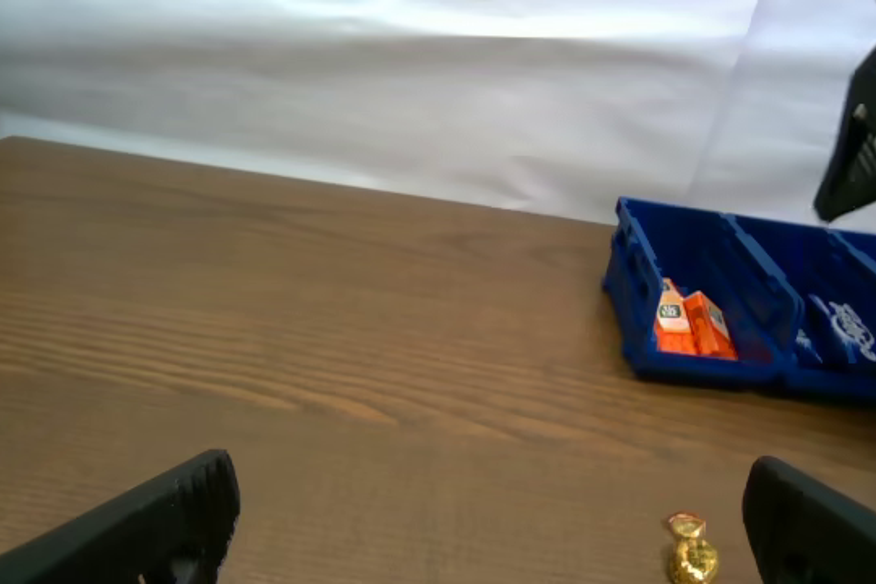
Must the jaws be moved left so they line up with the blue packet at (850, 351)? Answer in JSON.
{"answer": false}

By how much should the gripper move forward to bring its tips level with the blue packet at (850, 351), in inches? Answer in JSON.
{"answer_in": 10.2}

